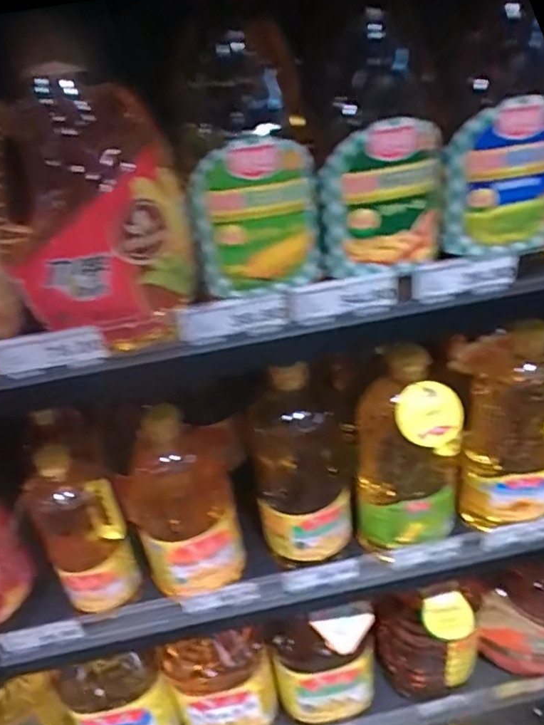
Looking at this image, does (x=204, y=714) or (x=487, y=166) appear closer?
(x=487, y=166)

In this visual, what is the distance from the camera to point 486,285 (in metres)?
0.496

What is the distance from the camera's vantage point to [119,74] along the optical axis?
0.390 metres

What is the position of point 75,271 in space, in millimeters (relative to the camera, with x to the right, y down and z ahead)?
(-153, -70, 432)

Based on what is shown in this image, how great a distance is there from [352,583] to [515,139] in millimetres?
522

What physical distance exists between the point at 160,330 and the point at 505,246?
31.1 cm

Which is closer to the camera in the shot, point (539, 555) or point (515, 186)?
point (515, 186)

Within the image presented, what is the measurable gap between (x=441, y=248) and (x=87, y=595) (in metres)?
0.549

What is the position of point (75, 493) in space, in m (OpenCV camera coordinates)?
(-0.216, 0.145, 0.612)

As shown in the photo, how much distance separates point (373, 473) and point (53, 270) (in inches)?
17.00

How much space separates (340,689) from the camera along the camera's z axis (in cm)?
82.9

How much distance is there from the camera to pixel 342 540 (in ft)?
2.265

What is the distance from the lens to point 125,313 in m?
0.460

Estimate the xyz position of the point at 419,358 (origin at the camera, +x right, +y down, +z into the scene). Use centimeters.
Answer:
(15.4, -0.4, 58.3)

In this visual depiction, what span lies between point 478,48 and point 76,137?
1.025 ft

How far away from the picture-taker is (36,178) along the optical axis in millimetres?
426

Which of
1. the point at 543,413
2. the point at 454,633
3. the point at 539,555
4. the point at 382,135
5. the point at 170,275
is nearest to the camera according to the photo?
the point at 382,135

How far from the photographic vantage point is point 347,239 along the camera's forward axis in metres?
0.463

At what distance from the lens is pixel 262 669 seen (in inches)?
31.99

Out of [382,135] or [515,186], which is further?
[515,186]

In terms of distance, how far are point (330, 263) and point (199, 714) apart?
70.1 cm

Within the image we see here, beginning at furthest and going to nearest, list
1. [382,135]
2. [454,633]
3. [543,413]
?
[454,633] > [543,413] > [382,135]

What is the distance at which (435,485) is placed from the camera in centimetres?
67.5
